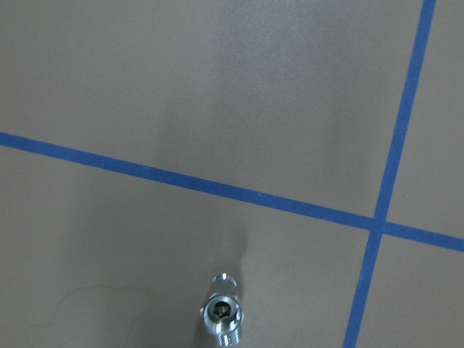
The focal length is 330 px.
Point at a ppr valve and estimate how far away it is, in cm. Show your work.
Position in the image: (221, 312)
Edge pixels: (201, 315), (240, 307)
Span in the image = √((240 − 201)² + (315 − 307)²) = 40 px
Physical span ≈ 2.5 cm
Depth = focal length × physical span / span in the image = 330 × 2.5 / 40 = 20.6 cm
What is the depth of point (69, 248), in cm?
26.3
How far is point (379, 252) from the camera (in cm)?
26.4
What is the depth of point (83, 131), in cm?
26.2
